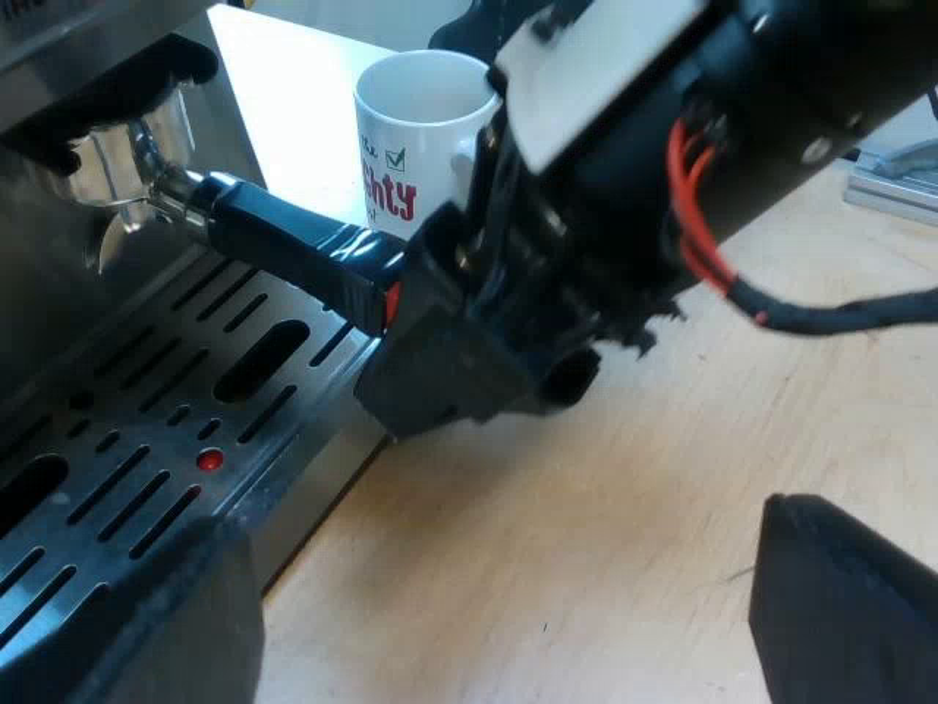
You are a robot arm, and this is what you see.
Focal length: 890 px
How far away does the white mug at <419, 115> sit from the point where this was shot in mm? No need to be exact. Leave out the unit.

534

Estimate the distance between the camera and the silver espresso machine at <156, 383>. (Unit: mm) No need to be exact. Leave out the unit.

385

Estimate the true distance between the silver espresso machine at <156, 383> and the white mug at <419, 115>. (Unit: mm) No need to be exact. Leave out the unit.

241

